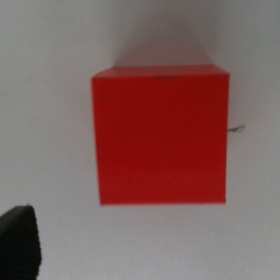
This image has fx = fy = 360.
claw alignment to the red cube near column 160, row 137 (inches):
left: 0.2; up: 1.1
